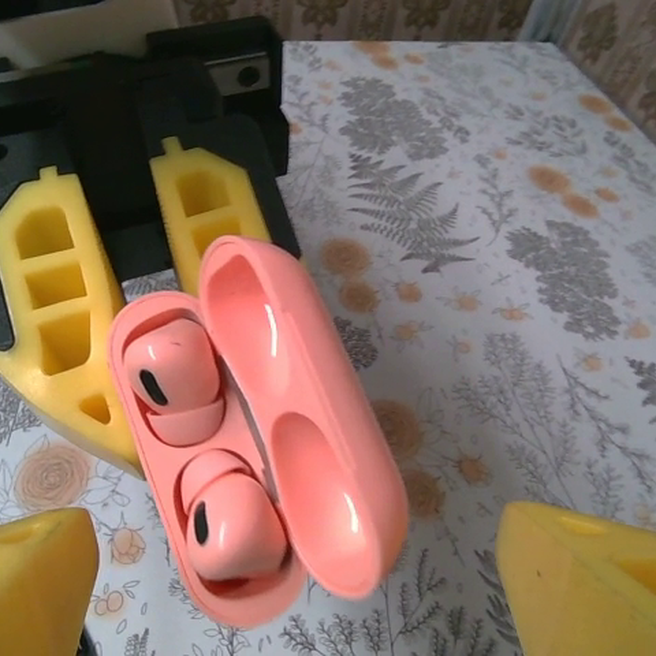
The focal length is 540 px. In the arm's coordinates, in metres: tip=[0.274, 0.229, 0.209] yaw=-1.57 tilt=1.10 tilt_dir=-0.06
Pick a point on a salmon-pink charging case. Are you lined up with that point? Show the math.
Salmon-pink charging case: pixel (315, 465)
Where the gripper would land, going straight down: (297, 530)
Offset right in the image ≈ 0.001 m
Offset up in the image ≈ 0.006 m
Image right, in the arm's axes = (cos(yaw), sin(yaw)) = (cos(-1.57), sin(-1.57)) = (0.001, -1.000)
Image up, in the arm's axes = (-sin(yaw), cos(yaw)) = (1.000, 0.001)
Move = offset right × image right + offset up × image up = 0.001 × (0.001, -1.000) + 0.006 × (1.000, 0.001) = (0.006, -0.001) m
Goal = tip + move = (0.274, 0.229) + (0.006, -0.001) = (0.280, 0.228) m
Length of the move = √(0.006² + (-0.001)²) = 0.006 m
Lined up (within 0.02 m)? 0.006 < 0.02, so yes
